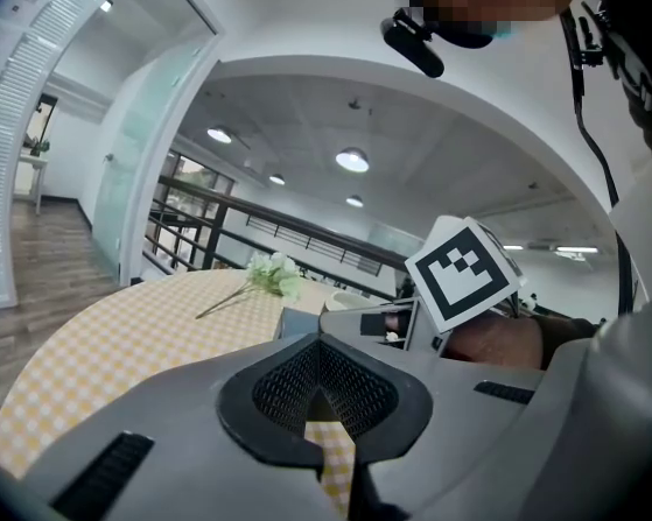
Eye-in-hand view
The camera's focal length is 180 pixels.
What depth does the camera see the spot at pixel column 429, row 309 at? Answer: About 0.12 m.
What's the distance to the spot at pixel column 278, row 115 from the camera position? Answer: About 2.99 m.
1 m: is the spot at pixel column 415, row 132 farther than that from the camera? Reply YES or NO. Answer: YES.
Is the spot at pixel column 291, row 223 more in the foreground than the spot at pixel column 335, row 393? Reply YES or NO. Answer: NO.
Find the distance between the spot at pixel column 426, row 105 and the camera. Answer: About 1.90 m.
